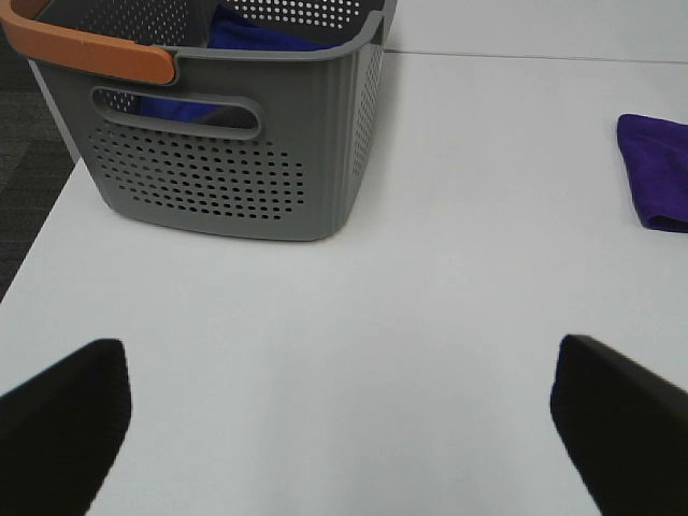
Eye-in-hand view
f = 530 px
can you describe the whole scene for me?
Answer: a grey plastic basket with holes in its sides and an orange grip sits on a white table, with some blue fabric inside. a folded dark purple cloth lies on the table at the right edge. two black gripper fingers poke in from the lower left and right.
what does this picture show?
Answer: it shows a gripper's view of a white table with a grey basket holding blue fabric and a folded purple cloth off to the side.
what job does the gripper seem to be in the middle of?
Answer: it looks like it's sorting or moving folded cloths between the table and a basket.
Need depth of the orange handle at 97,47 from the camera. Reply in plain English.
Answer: The orange handle at 97,47 sits about 327 mm away.
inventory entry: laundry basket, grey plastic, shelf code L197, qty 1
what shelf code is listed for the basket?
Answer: the shelf code is L197.
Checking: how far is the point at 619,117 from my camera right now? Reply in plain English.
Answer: I'd estimate 582 mm.
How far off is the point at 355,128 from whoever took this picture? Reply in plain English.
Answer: The depth is 396 mm.
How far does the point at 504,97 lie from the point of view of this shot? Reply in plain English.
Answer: It's roughly 620 mm from the lens.
